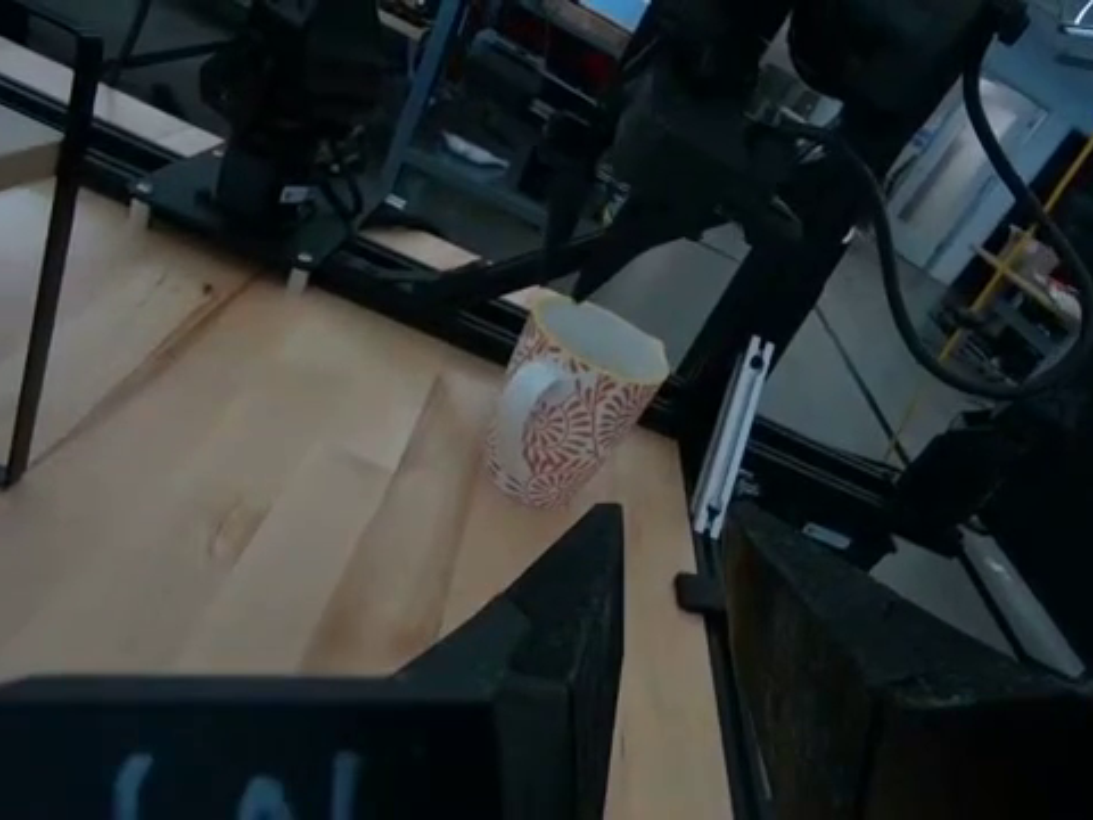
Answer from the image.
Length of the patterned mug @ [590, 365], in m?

0.124m

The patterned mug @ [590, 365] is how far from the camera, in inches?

15.2in

